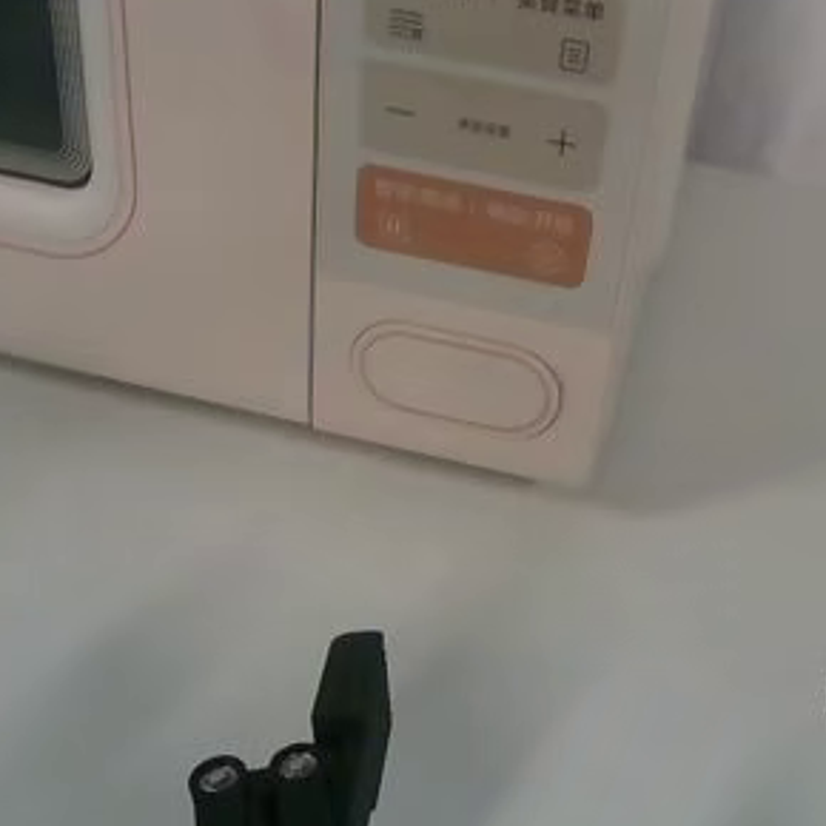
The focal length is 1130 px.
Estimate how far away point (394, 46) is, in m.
0.255
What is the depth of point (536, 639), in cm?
28.1
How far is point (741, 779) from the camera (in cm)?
25.5
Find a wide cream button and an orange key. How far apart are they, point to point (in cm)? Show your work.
Wide cream button: pixel (459, 383), depth ≈ 29.8 cm
Orange key: pixel (477, 223), depth ≈ 27.3 cm
Offset in the image plane ≈ 4.1 cm
Depth offset = 29.8 − 27.3 = 2.5 cm
Straight-line distance = √(offset in the image plane² + depth offset²) = √(4.1² + 2.5²) = 4.8 cm
